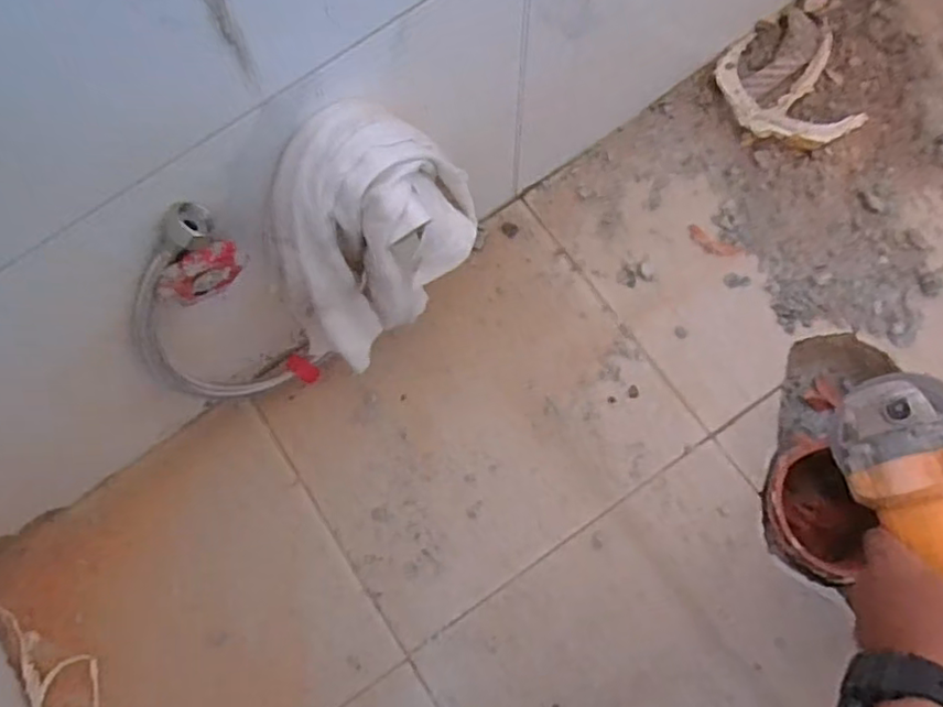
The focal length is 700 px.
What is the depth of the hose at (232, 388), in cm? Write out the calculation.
Opposite edges: (152, 257), (317, 365)
Physical size: about 13.5 cm
Apparent size = sqrt((317 - 152)^2 + (365 - 257)^2) = 197 px
Distance from the camera = focal length * physical size / apparent size = 700 * 13.5 / 197 = 48.0 cm
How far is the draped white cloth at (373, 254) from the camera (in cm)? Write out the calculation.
Opposite edges: (361, 99), (361, 373)
Physical size: about 16.7 cm
Apparent size = 373 - 99 = 274 px
Distance from the camera = focal length * physical size / apparent size = 700 * 16.7 / 274 = 42.7 cm
